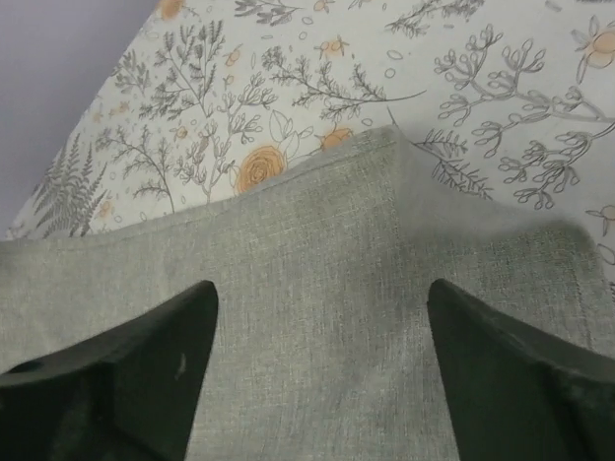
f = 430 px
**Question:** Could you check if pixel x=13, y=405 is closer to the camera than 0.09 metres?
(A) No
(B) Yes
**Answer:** (B)

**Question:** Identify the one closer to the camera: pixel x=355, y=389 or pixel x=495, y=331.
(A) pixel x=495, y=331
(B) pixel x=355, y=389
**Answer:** (A)

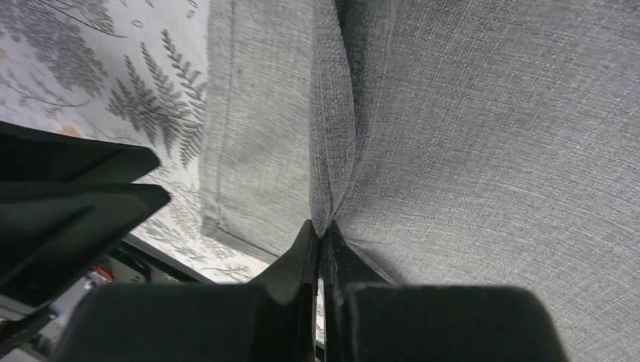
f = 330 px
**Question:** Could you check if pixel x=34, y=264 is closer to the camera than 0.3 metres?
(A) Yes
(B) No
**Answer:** (A)

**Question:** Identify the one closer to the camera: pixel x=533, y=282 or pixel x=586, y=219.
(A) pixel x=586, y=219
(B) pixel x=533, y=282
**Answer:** (A)

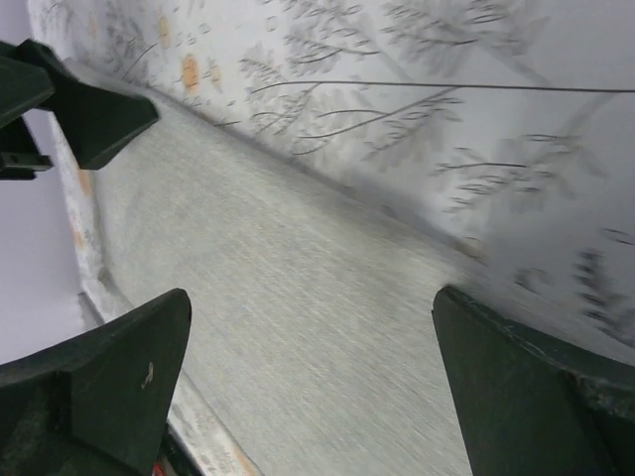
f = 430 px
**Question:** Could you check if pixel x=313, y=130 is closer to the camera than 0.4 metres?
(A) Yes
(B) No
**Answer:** (A)

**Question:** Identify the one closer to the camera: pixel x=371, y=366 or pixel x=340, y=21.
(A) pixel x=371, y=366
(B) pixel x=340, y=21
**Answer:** (B)

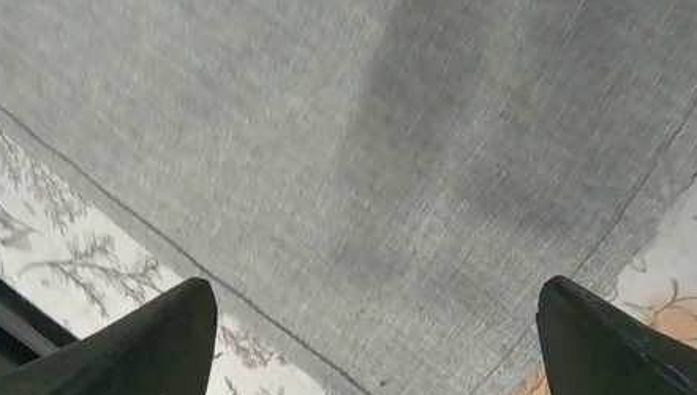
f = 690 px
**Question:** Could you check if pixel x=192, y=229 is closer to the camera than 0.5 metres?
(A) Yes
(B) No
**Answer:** (A)

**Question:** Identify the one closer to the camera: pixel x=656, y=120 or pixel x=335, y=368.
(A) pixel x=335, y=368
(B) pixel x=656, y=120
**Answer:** (B)

